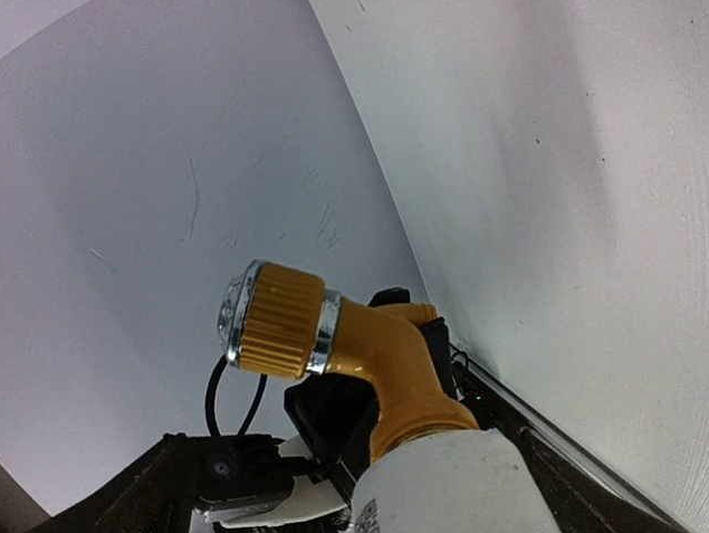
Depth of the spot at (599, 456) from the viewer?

Estimated at 32.0 centimeters.

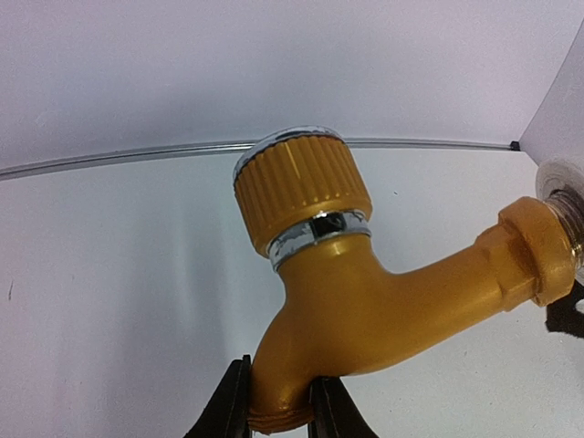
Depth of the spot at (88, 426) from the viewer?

Estimated at 17.7 centimeters.

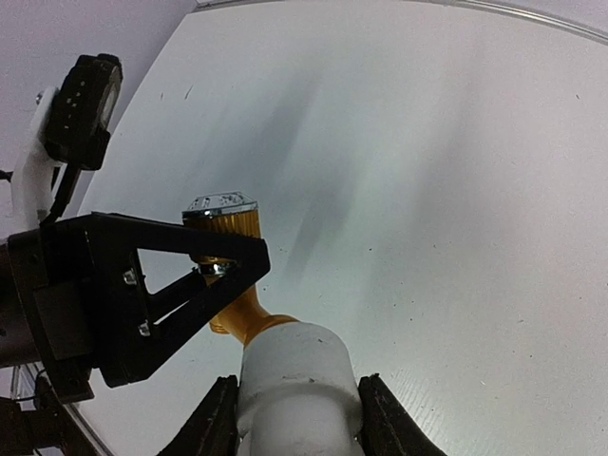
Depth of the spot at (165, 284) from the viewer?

Estimated at 35.3 centimeters.

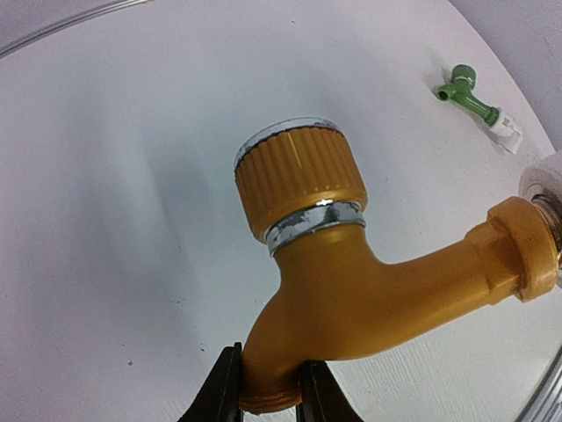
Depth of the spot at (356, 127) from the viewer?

Estimated at 29.4 centimeters.

